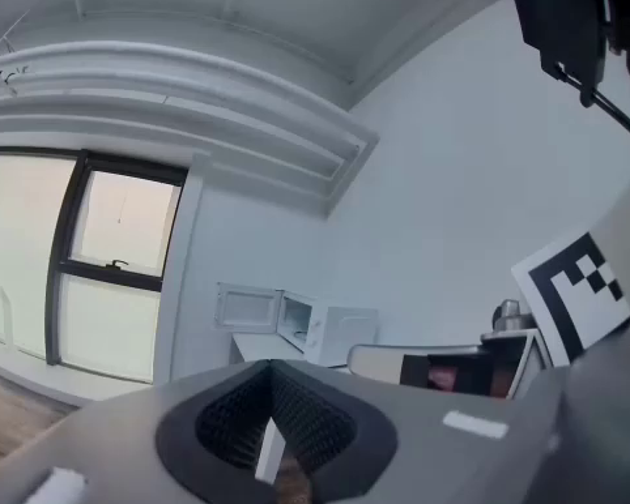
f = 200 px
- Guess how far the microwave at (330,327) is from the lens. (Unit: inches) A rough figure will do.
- roughly 26 in
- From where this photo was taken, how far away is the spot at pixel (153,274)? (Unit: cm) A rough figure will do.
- roughly 104 cm
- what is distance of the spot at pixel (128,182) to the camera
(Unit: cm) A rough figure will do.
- roughly 97 cm
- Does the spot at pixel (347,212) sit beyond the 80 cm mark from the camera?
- yes
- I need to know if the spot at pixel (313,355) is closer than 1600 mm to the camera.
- yes
